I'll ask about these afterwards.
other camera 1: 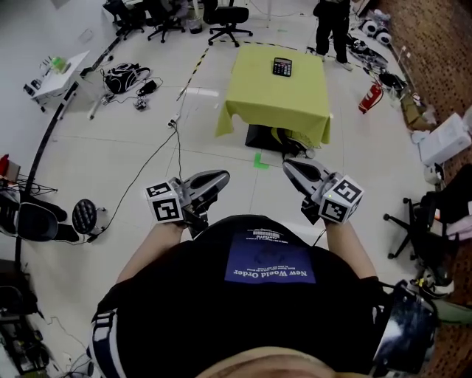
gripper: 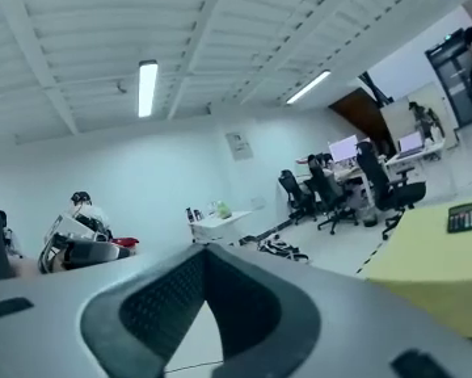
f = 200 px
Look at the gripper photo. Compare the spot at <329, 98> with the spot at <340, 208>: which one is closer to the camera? the spot at <340, 208>
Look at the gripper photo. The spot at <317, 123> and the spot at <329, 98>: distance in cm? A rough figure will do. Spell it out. eighty-two centimetres
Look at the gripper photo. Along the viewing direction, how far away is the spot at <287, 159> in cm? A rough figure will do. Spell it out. four hundred forty-six centimetres
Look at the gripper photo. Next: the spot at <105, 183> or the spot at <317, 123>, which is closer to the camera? the spot at <105, 183>
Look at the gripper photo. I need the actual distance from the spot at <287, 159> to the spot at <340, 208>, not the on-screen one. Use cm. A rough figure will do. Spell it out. one hundred sixty-nine centimetres
